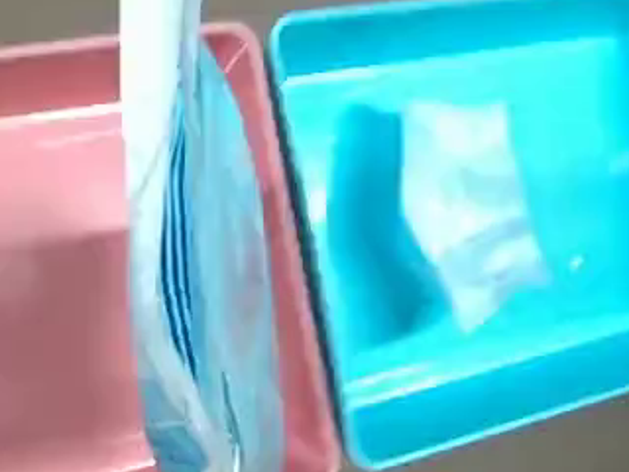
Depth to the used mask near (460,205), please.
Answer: It's about 0.502 meters away.
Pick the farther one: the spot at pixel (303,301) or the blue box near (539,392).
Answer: The blue box near (539,392), by depth.
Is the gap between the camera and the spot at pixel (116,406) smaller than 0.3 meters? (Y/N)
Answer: N
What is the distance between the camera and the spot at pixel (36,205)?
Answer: 0.434 meters.
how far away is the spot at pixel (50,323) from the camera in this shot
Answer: I'd say 0.432 meters.
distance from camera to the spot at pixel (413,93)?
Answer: The camera is 0.527 meters from the spot at pixel (413,93).
